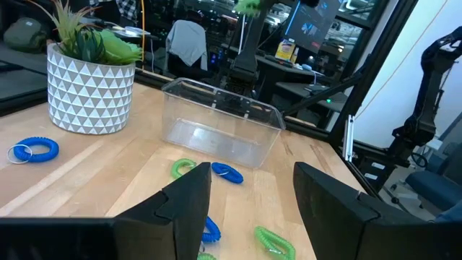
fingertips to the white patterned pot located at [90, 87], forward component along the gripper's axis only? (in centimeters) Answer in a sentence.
Along the tool axis, the white patterned pot located at [90, 87] sits beyond the tool tip by 27.1 centimeters.
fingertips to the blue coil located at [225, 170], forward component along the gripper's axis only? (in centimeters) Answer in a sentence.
Along the tool axis, the blue coil located at [225, 170] sits beyond the tool tip by 27.4 centimeters.
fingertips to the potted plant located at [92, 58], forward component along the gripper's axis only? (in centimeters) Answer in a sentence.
Along the tool axis, the potted plant located at [92, 58] sits beyond the tool tip by 28.0 centimeters.
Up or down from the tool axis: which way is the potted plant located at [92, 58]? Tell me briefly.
Move the gripper up.
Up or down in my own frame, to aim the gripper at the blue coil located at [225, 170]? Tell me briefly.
It's down.
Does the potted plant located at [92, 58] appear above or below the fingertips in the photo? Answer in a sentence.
The potted plant located at [92, 58] appears above the fingertips in the photo.
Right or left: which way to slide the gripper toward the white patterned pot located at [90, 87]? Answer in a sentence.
Relative to the gripper, the white patterned pot located at [90, 87] is on the left.
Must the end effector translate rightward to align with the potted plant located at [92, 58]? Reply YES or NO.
NO
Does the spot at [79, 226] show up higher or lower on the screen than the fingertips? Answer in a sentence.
In the 2D image, the spot at [79, 226] appears lower than the fingertips.
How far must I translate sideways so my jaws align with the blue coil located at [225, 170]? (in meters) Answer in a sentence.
Measured sideways from the fingers, the position of the blue coil located at [225, 170] is 0.024 meters to the left.
